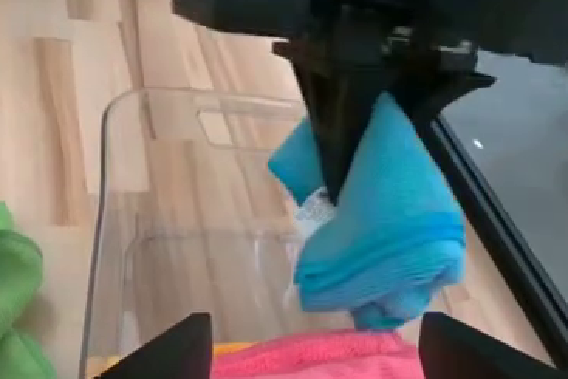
aligned with the blue towel near (381,229) within 5 cm?
=> Yes.
How far should the end effector advance along its axis to be level with the blue towel near (381,229)? I need it in cm. Tell me briefly.
=> 8.0 cm in the pointing direction.
